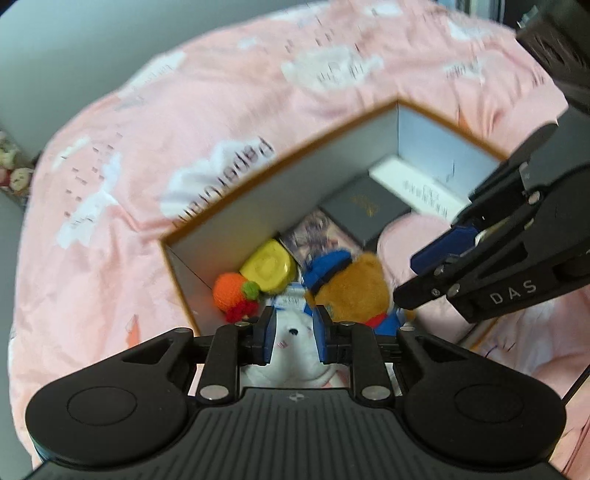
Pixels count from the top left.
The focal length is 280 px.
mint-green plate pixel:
not in frame
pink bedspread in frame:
yes
